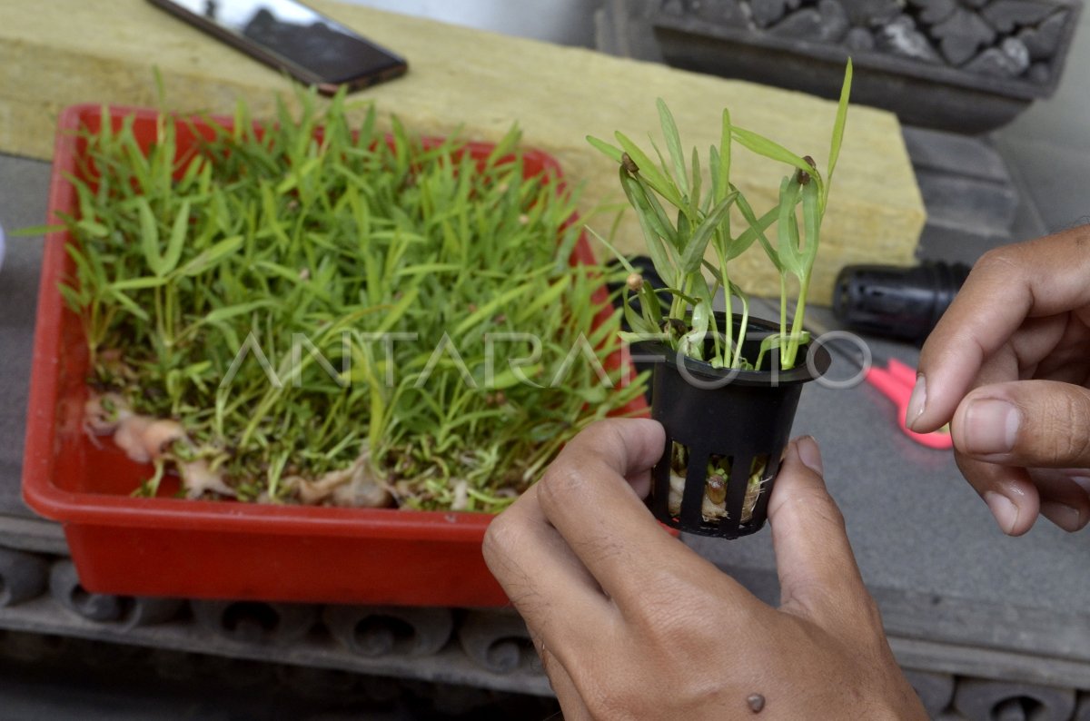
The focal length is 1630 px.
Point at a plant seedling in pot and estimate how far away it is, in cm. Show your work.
Location: (721, 348)
Edges: (718, 534), (725, 109)
Span in pixels = sqrt((725 - 718)**2 + (534 - 109)**2) = 425 px
True span ~ 13.0 cm
Depth = focal length * true span / span in pixels = 1630 * 13.0 / 425 = 49.9 cm
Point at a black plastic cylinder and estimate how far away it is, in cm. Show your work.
Location: (725, 430)
Edges: (688, 530), (764, 321)
Span in pixels = sqrt((764 - 688)**2 + (530 - 321)**2) = 222 px
True span ~ 6.8 cm
Depth = focal length * true span / span in pixels = 1630 * 6.8 / 222 = 49.9 cm
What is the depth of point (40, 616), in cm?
74.7
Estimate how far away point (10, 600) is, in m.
0.74
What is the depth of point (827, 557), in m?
0.48
